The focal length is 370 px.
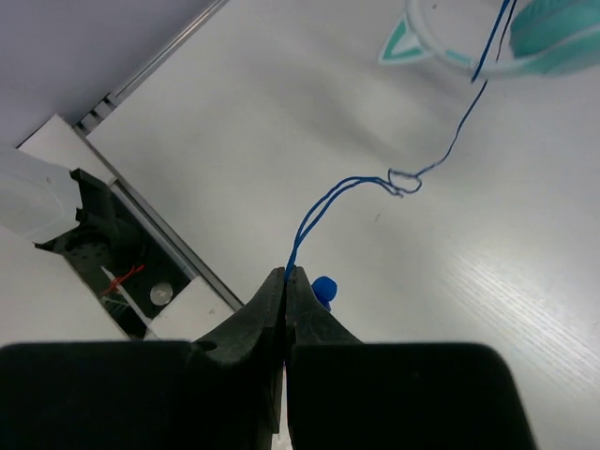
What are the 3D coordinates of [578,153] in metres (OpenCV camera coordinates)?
(0.324, -0.087, 0.429)

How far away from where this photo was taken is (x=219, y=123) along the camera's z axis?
535 mm

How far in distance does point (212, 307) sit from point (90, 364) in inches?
17.21

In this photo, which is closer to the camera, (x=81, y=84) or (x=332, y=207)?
(x=332, y=207)

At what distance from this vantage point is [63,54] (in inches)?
22.02

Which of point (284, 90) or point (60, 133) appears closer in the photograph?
point (284, 90)

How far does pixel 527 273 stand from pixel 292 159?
0.309m

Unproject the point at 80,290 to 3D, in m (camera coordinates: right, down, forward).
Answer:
(-0.299, 0.084, 0.495)

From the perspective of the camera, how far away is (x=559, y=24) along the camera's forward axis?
10.32 inches

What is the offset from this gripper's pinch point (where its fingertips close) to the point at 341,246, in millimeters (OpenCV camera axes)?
(53, 3, 299)

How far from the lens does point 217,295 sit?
0.456 meters

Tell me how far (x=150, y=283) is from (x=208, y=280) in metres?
0.075

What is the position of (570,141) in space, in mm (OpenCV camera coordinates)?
(319, -103, 435)

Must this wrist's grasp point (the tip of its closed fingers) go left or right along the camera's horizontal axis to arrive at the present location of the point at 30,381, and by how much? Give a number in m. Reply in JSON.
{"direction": "left", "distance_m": 0.018}

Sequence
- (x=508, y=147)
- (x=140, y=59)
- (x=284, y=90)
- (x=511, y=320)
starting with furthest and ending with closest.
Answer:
(x=140, y=59), (x=284, y=90), (x=508, y=147), (x=511, y=320)

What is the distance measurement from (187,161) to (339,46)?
0.906 feet

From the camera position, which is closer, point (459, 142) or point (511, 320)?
point (511, 320)

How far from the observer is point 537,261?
1.319 feet

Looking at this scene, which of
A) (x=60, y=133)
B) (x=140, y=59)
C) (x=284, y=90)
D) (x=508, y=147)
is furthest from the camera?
(x=140, y=59)

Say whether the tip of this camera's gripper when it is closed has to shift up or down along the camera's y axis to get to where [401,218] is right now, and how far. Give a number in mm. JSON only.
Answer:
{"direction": "up", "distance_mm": 30}

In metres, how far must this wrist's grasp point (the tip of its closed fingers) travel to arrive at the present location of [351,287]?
0.293

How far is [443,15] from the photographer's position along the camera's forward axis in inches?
20.52

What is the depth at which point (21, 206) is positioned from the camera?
12.37 inches

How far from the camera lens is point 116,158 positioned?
0.549 meters

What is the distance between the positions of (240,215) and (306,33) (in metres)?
0.299

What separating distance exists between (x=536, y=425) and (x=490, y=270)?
0.510ft

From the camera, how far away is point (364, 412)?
3.0 centimetres
